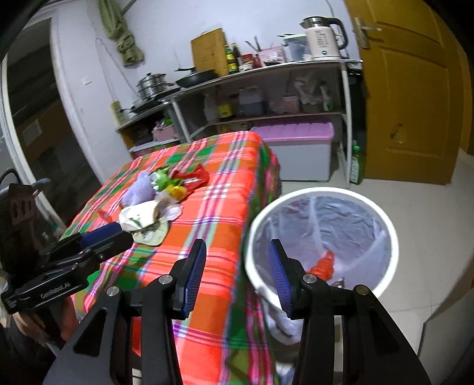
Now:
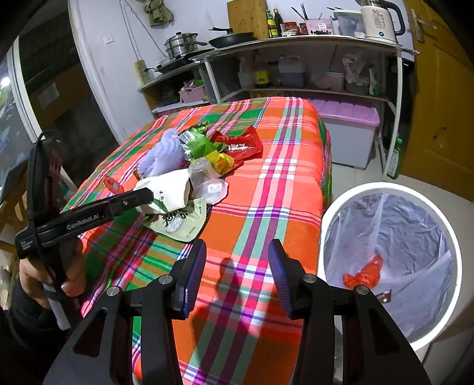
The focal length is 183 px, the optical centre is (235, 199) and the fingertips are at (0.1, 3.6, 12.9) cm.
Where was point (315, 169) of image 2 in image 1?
[243, 188]
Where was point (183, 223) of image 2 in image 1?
[154, 235]
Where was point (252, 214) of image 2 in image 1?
[196, 223]
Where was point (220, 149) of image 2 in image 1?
[179, 183]
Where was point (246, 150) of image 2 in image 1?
[197, 182]
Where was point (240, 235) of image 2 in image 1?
[187, 236]
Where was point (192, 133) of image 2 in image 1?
[158, 173]
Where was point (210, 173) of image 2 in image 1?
[171, 200]
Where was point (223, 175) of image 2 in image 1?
[180, 200]
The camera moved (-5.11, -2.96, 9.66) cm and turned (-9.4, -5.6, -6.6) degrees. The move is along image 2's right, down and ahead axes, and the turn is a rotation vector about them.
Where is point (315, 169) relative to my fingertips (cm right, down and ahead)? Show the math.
Same point in image 1: (243, 188)
Lens distortion: too large to triangulate
Depth by eye ≈ 21.3 cm
Right of the camera ≈ 10.1 cm
Down from the camera ≈ -3.8 cm
From the fingertips = (right, down, depth) - fingertips = (10.1, -3.8, 21.3) - (0.1, 3.6, 12.9) = (10.0, -7.4, 8.4) cm
Between the fingers? no
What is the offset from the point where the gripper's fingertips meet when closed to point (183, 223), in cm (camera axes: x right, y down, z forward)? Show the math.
Same point in image 1: (154, 235)
Lens distortion: small
Without the rotation = (154, 235) rotated by (9.4, 5.6, 6.6) degrees = (174, 196)
Shift in y = 196 - 223 = -27 px
Pixels from centre = 196 - 199 = -3 px
Depth = (focal length * move down - pixels from centre * move ahead) / shift = (183 * (-2.96) - (-3) * 9.66) / (-27) = (-541.68 - (-28.98)) / (-27) = -512.7 / (-27) = 19.0 cm
Right of the camera ≈ -5.7 cm
Down from the camera ≈ 2.6 cm
From the fingertips = (right, down, depth) - fingertips = (-5.7, 2.6, 19.0) - (0.1, 3.6, 12.9) = (-5.8, -1.0, 6.1) cm
Between the fingers? no
